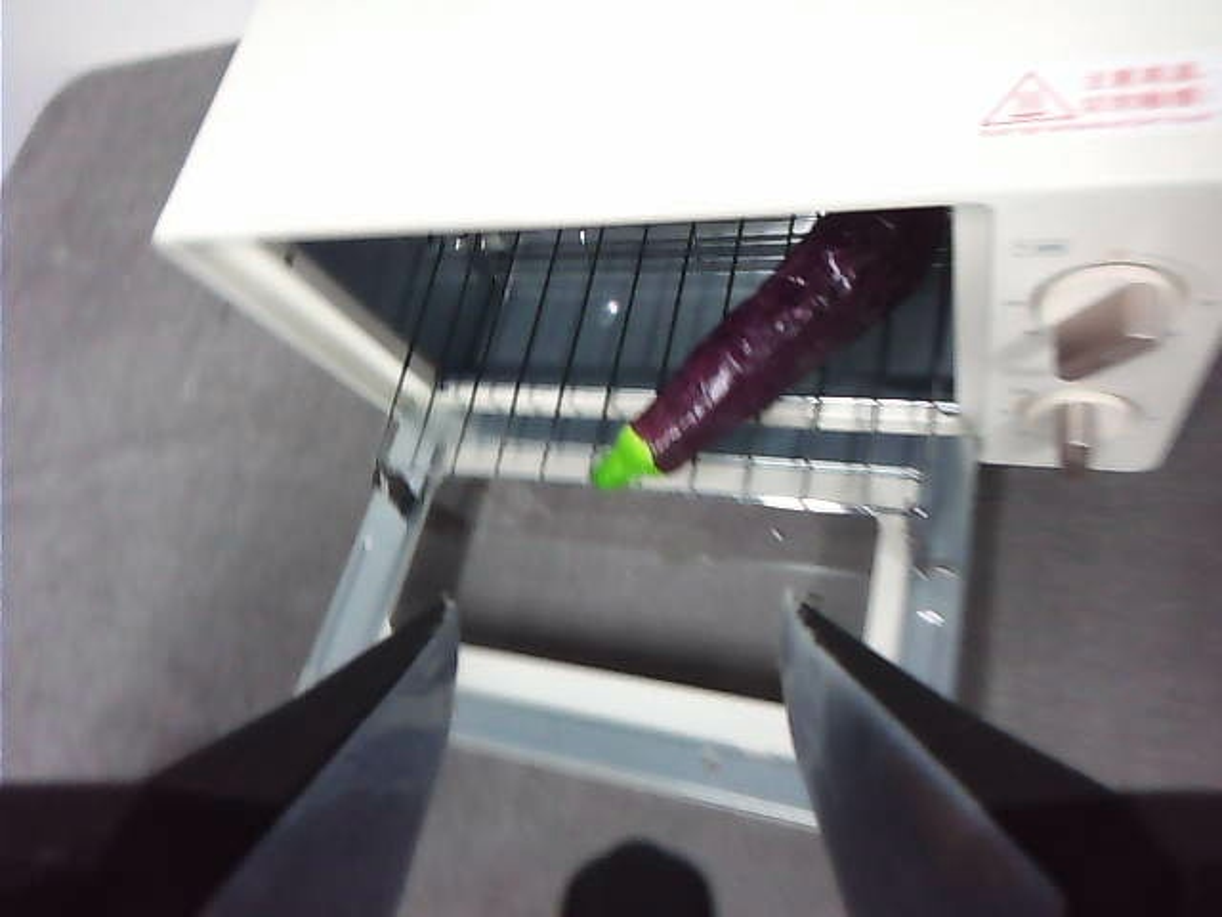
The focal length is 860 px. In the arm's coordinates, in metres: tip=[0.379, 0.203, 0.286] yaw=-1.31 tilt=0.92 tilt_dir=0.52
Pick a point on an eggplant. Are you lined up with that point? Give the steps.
Eggplant: at (779, 344)
Spot straight below the gripper: (824, 822)
Gap right in the picture ~ 0.013 m (measured parallel to the ground, though from here the point appears left of the landing spot)
Gap up in the picture ~ 0.154 m
Picture right, in the arm's axes = (cos(yaw), sin(yaw)) = (cos(-1.31), sin(-1.31)) = (0.258, -0.966)
Picture up, in the arm's axes = (-sin(yaw), cos(yaw)) = (0.966, 0.258)
Move = gap right * picture right + gap up * picture up = 0.013 * (0.258, -0.966) + 0.154 * (0.966, 0.258) = (0.152, 0.027) m
Target = tip + move = (0.379, 0.203) + (0.152, 0.027) = (0.531, 0.230) m
Length of the move = sqrt(0.152**2 + 0.027**2) = 0.154 m
Lined up (within 0.02 m)? 0.154 >= 0.02, so no
